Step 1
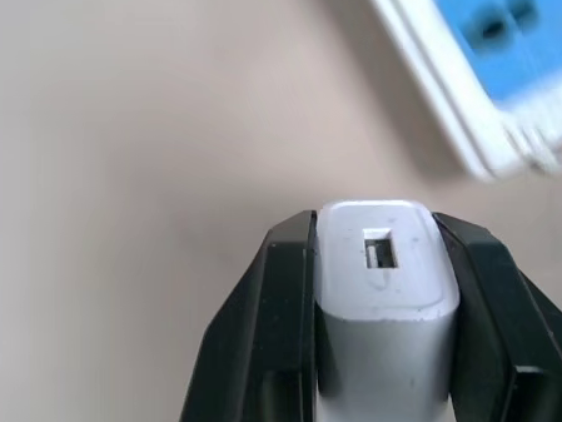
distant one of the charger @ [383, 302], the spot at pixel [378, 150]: The spot at pixel [378, 150]
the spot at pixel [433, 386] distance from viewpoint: 7.6 cm
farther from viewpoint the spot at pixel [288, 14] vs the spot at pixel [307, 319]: The spot at pixel [288, 14]
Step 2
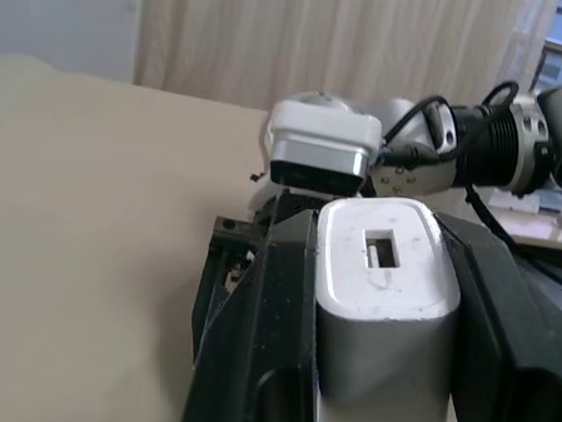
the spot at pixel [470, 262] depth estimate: 7.5 cm
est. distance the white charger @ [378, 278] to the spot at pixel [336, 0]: 143.5 cm
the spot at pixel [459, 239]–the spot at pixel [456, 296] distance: 1.2 cm
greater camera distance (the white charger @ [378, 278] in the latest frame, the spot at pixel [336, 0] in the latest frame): The spot at pixel [336, 0] in the latest frame
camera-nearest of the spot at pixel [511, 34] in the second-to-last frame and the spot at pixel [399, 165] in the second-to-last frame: The spot at pixel [511, 34] in the second-to-last frame
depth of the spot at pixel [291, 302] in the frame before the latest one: 6.9 cm
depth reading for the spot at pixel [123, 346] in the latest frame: 25.2 cm
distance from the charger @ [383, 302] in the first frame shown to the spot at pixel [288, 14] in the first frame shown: 11.6 cm
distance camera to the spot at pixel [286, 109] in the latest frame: 20.2 cm
